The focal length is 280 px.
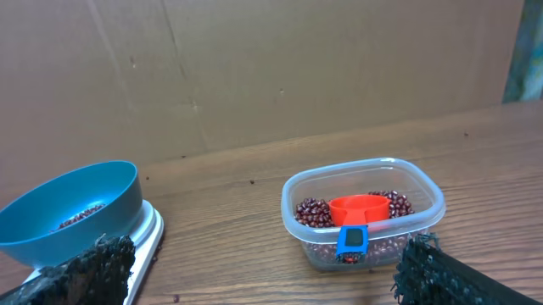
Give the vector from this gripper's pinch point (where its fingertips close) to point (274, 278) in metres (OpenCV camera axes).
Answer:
(0.006, 0.107, 0.210)

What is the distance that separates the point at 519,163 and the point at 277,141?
422 millimetres

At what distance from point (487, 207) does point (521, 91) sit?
0.41m

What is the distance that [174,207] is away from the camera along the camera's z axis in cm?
46.7

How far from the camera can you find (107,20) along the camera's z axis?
52.8 cm

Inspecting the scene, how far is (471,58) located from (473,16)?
0.258ft

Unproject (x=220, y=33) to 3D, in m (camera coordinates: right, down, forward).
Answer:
(-0.096, -0.231, 0.538)

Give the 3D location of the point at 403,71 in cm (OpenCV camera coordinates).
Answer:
(27.7, -16.5, 56.6)

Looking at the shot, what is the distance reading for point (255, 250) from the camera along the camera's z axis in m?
0.35

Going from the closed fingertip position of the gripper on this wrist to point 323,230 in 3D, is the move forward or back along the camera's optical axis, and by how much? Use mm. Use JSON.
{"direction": "forward", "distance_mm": 159}

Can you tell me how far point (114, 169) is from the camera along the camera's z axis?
0.42 meters

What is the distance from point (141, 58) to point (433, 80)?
23.91 inches

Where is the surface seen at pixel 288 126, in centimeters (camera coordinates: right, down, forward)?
(4.4, -5.5, 61.9)

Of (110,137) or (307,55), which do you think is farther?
(110,137)

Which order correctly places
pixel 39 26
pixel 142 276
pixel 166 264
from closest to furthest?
pixel 142 276 → pixel 166 264 → pixel 39 26

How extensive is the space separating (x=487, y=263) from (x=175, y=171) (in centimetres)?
53.3

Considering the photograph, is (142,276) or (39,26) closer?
(142,276)

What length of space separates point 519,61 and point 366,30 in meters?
0.33

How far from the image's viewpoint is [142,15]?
1.719 feet

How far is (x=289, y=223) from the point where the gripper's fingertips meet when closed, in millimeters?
185

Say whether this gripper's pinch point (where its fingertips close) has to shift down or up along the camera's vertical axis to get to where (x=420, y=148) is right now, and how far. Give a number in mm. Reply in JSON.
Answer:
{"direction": "up", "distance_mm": 39}

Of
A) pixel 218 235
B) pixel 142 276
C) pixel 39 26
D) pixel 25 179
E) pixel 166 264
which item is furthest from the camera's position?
pixel 25 179

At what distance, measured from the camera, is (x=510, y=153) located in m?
0.43

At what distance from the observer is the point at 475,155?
44.3 centimetres

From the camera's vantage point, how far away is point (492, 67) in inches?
22.12

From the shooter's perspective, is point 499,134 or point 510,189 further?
point 499,134

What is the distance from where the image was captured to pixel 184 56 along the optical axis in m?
0.56
